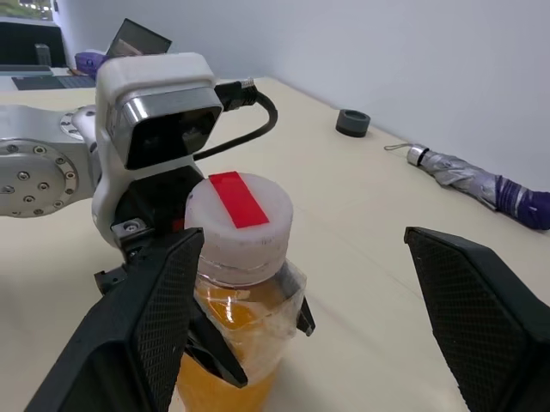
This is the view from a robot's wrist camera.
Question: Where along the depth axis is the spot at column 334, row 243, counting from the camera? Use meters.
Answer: Depth: 0.363 m.

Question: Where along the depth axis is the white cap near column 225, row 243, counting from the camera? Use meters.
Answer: Depth: 0.112 m.

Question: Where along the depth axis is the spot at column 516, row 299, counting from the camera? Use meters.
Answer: Depth: 0.063 m.

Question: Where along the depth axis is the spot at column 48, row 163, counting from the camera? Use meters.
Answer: Depth: 0.192 m.

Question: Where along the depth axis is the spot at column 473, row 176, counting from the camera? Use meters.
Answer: Depth: 0.499 m.

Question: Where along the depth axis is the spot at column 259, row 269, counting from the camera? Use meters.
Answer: Depth: 0.120 m.

